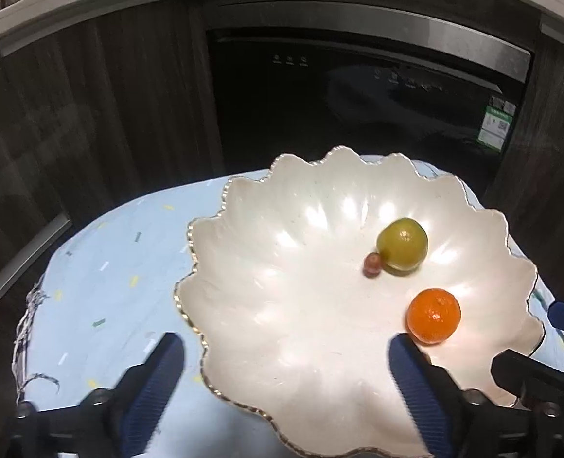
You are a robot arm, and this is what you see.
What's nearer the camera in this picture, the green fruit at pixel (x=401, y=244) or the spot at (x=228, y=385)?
The spot at (x=228, y=385), it seems.
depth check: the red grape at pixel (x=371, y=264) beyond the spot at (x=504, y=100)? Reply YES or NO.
NO
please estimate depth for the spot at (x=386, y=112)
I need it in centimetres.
45 cm.
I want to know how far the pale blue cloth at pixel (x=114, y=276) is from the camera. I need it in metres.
Its depth is about 0.27 m.
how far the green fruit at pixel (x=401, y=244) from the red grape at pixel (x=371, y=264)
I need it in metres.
They're about 0.03 m apart.
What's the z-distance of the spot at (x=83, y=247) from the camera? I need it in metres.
Maybe 0.31 m.
